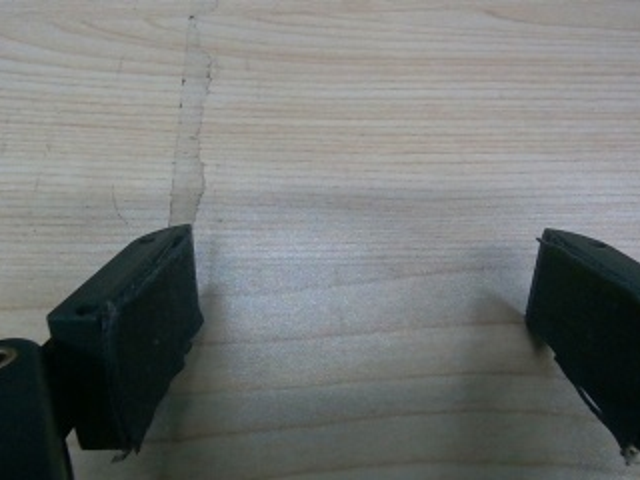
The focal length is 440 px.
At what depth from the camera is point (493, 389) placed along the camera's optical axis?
0.385 ft

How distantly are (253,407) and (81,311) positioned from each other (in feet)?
0.207

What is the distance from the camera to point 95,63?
163mm

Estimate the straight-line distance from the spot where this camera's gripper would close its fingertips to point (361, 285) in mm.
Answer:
18

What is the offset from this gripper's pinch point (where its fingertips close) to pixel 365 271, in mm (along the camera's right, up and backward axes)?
(3, -2, -18)

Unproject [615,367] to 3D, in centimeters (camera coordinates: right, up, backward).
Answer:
(5.3, -2.3, -7.6)

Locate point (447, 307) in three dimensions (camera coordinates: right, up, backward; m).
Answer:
(0.037, -0.020, -0.128)

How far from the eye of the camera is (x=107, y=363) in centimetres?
6.3

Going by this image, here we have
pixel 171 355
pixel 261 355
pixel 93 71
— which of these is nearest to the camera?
pixel 171 355

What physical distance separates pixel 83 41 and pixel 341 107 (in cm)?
10.4

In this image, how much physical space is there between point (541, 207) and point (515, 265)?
24 millimetres

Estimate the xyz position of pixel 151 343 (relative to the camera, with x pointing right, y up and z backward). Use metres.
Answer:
(-0.029, -0.018, -0.075)

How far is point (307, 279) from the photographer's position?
0.130m

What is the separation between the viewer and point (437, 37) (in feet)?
0.594

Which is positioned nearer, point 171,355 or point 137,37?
point 171,355

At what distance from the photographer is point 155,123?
0.152 meters

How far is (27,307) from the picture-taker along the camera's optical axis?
0.124 meters

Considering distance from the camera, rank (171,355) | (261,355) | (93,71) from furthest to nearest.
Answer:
1. (93,71)
2. (261,355)
3. (171,355)

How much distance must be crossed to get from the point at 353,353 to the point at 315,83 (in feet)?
0.334

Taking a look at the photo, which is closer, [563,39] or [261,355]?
[261,355]

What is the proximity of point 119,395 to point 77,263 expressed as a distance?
0.260 ft

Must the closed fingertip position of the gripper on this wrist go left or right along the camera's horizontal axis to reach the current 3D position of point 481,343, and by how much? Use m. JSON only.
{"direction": "right", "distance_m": 0.035}

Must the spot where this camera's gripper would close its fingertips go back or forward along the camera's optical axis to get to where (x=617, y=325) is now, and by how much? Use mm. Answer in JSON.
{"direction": "back", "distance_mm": 37}

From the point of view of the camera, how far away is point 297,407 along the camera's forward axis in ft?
0.376

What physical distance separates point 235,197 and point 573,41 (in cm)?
16.0

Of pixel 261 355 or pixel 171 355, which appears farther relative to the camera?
pixel 261 355

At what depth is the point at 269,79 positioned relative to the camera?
0.542 feet
